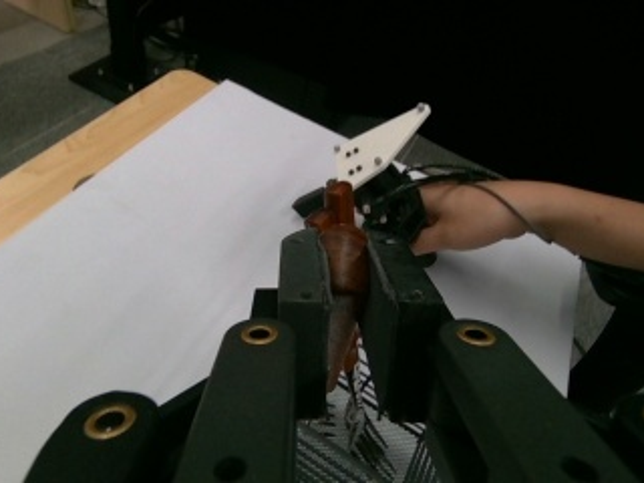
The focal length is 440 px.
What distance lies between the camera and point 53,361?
317 millimetres

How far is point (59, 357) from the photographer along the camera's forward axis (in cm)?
32.0

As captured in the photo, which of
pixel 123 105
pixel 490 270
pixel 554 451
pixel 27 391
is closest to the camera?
pixel 554 451

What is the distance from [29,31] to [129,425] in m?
2.16

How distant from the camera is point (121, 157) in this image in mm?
458

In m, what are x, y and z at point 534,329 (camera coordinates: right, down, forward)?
(0.213, 0.088, 0.448)

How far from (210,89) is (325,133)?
179mm

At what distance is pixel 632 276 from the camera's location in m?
0.37

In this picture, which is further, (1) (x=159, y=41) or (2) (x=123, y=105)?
(1) (x=159, y=41)

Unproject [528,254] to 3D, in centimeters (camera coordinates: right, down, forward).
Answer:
(23.6, 1.5, 51.2)

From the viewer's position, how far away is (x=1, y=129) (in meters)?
1.32

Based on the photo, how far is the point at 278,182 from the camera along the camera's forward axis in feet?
1.62

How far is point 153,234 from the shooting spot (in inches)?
16.11

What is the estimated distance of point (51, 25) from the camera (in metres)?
1.72

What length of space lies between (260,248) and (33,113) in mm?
1394

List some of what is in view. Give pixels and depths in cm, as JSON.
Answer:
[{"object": "tines", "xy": [357, 423], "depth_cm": 32.8}]

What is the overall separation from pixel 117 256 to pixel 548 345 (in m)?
0.42

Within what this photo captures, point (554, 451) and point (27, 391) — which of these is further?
point (27, 391)
